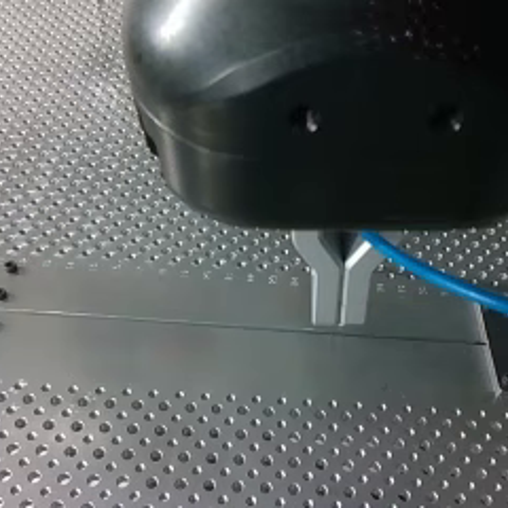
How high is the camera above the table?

44.3 cm

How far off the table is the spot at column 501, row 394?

0.0 cm

